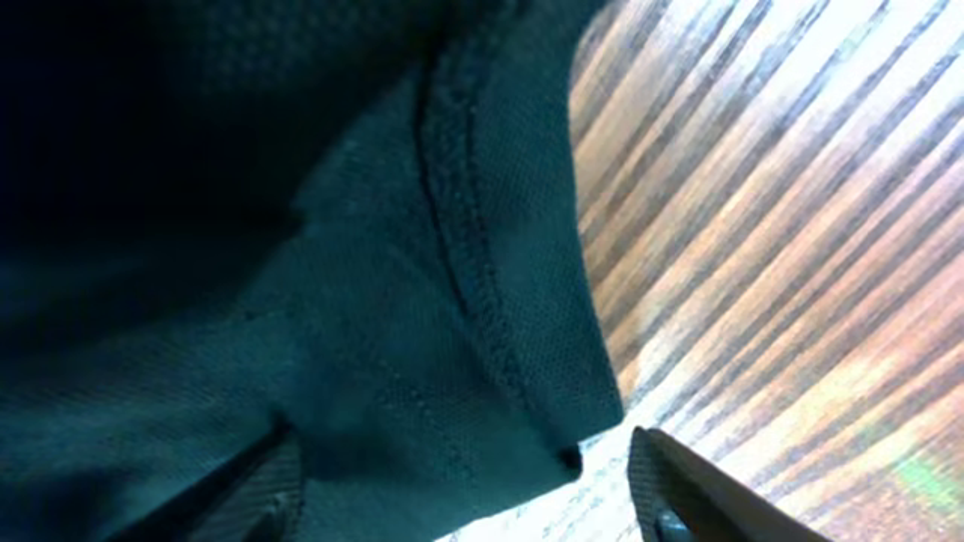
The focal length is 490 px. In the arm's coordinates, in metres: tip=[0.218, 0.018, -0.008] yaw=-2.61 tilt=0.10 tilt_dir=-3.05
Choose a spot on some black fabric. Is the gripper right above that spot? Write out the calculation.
Black fabric: pixel (289, 255)
Going straight down, the gripper lands at: (474, 434)
Offset right in the image ≈ -0.030 m
Offset up in the image ≈ 0.041 m
Image right, in the arm's axes = (cos(yaw), sin(yaw)) = (cos(-2.61), sin(-2.61)) = (-0.862, -0.507)
Image up, in the arm's axes = (-sin(yaw), cos(yaw)) = (0.507, -0.862)
Move = offset right × image right + offset up × image up = -0.030 × (-0.862, -0.507) + 0.041 × (0.507, -0.862) = (0.047, -0.020) m
Goal = tip + move = (0.218, 0.018) + (0.047, -0.020) = (0.265, -0.002) m
Distance to move = √(0.047² + (-0.020)²) = 0.051 m
Lined up (within 0.02 m)? 0.051 ≥ 0.02, so no
